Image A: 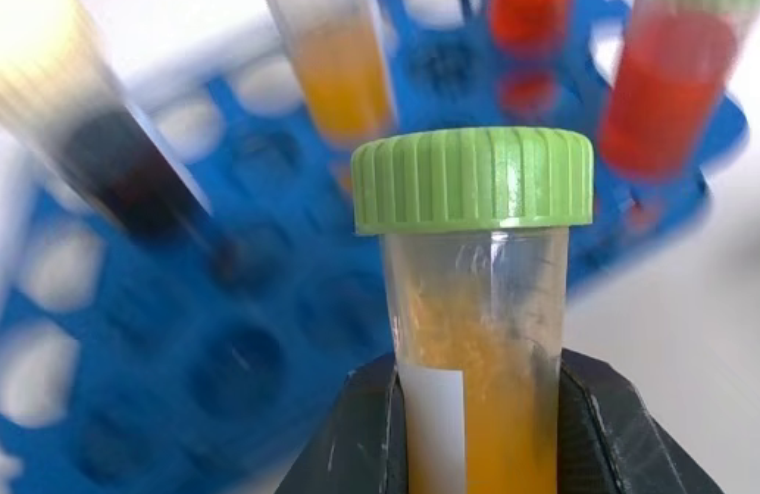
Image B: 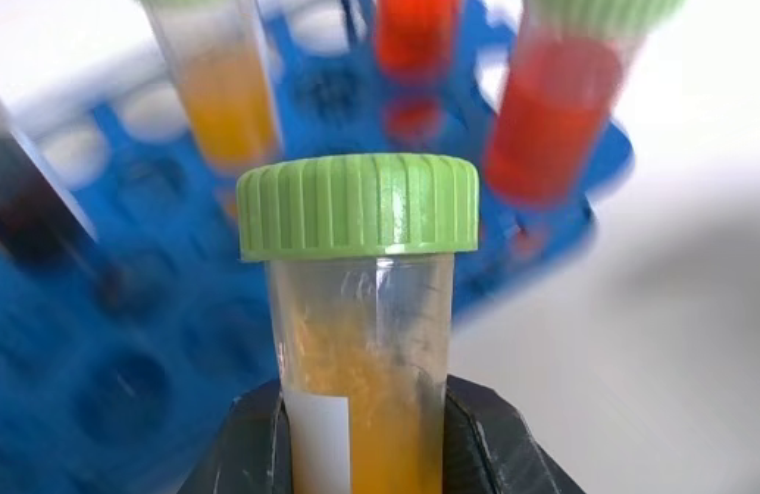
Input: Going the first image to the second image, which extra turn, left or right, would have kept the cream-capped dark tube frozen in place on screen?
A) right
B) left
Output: B)
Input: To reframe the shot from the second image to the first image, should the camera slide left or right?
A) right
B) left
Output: B)
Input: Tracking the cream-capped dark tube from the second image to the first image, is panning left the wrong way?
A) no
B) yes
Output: B)
